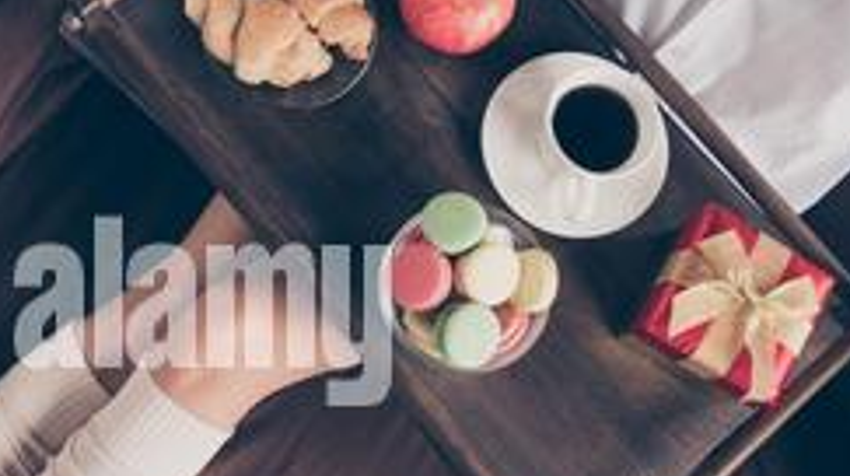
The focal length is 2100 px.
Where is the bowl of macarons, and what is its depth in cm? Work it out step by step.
Position in the image: (466, 285)
Opposite edges: (400, 229), (533, 344)
Size in pixels = √((533 − 400)² + (344 − 229)²) = 176 px
True size ≈ 12.9 cm
Depth = focal length × true size ÷ size in pixels = 2100 × 12.9 ÷ 176 = 153.9 cm
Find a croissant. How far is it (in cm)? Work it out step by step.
Position in the image: (257, 36)
Opposite edges: (187, 1), (327, 71)
Size in pixels = √((327 − 187)² + (71 − 1)²) = 157 px
True size ≈ 11.7 cm
Depth = focal length × true size ÷ size in pixels = 2100 × 11.7 ÷ 157 = 156.5 cm
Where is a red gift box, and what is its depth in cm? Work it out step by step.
Position in the image: (736, 306)
Opposite edges: (680, 236), (788, 372)
Size in pixels = √((788 − 680)² + (372 − 236)²) = 174 px
True size ≈ 12.7 cm
Depth = focal length × true size ÷ size in pixels = 2100 × 12.7 ÷ 174 = 153.3 cm
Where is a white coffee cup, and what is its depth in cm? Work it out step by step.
Position in the image: (575, 173)
Opposite edges: (571, 218), (627, 71)
Size in pixels = √((627 − 571)² + (218 − 71)²) = 157 px
True size ≈ 11.6 cm
Depth = focal length × true size ÷ size in pixels = 2100 × 11.6 ÷ 157 = 155.2 cm
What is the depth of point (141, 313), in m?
1.719
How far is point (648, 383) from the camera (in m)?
1.582
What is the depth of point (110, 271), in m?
1.789
